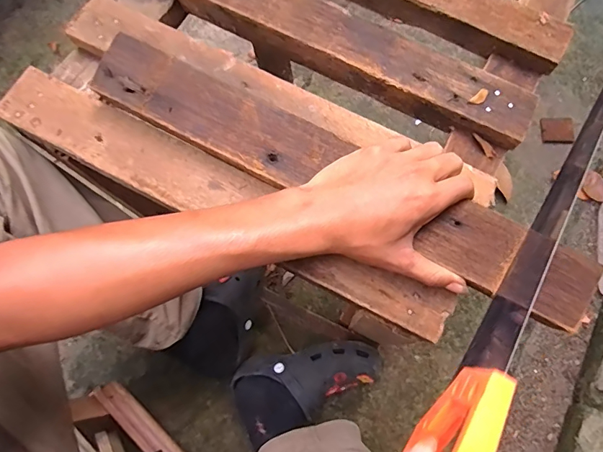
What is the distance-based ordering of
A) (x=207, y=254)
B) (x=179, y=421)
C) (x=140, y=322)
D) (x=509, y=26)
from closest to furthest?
(x=207, y=254), (x=509, y=26), (x=140, y=322), (x=179, y=421)

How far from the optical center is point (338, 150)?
0.350 meters

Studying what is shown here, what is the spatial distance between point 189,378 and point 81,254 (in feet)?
1.772

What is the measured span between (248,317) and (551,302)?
46.7cm

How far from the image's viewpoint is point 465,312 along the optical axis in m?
0.763

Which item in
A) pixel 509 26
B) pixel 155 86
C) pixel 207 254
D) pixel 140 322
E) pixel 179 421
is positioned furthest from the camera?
pixel 179 421

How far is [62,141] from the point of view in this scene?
41.2 centimetres

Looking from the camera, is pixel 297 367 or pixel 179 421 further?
pixel 179 421

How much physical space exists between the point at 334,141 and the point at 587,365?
0.670m

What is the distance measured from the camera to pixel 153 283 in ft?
0.982

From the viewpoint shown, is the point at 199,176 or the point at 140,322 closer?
the point at 199,176

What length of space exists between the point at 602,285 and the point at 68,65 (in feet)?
3.025

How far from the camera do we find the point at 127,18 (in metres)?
0.453

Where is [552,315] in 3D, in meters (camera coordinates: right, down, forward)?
(0.194, 0.069, 0.308)

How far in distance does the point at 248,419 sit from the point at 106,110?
19.30 inches

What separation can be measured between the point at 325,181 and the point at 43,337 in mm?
226

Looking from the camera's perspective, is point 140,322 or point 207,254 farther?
point 140,322

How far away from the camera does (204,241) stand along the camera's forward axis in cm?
29.9

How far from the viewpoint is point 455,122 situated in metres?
0.415

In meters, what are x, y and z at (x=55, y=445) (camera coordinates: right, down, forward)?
(-0.239, 0.214, 0.426)

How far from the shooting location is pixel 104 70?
1.284 ft

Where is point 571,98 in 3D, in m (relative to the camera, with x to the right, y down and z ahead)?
(0.594, -0.281, 0.873)

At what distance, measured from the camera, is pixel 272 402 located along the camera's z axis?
0.644 metres
